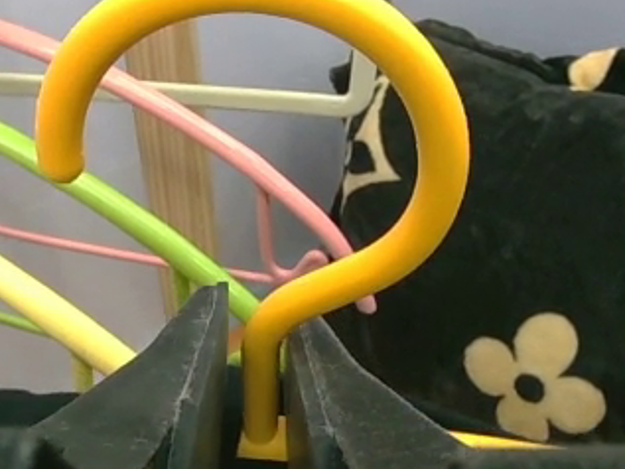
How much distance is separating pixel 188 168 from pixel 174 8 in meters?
0.407

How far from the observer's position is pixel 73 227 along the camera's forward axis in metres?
0.674

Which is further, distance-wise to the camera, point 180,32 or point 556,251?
point 556,251

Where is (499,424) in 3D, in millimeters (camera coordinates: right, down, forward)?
(148, 151, 626)

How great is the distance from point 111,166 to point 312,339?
599 millimetres

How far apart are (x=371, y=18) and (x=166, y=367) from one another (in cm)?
5.1

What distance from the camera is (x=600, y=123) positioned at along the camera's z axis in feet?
1.976

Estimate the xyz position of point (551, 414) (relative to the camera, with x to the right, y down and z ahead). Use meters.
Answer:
(0.176, 0.134, 0.588)

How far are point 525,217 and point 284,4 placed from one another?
52.0 cm

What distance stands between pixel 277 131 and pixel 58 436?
0.775m

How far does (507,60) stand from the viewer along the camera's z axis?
2.283ft

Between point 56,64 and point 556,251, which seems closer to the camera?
point 56,64

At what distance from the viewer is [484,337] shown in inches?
23.74

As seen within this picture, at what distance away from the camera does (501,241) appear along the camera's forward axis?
1.940 feet

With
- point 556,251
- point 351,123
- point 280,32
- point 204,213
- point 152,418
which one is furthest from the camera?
point 280,32

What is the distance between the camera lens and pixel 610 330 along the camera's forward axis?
548 mm

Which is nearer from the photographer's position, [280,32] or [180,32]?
[180,32]

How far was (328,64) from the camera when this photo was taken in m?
0.860

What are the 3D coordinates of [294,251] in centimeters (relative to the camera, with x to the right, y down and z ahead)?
(-2.2, 2.0, 92.8)

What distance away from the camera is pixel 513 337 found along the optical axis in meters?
0.588

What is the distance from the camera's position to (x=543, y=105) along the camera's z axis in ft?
2.061

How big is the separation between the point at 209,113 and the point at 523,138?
0.297 meters

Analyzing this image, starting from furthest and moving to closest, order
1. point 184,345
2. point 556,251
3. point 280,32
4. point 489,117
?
point 280,32
point 489,117
point 556,251
point 184,345
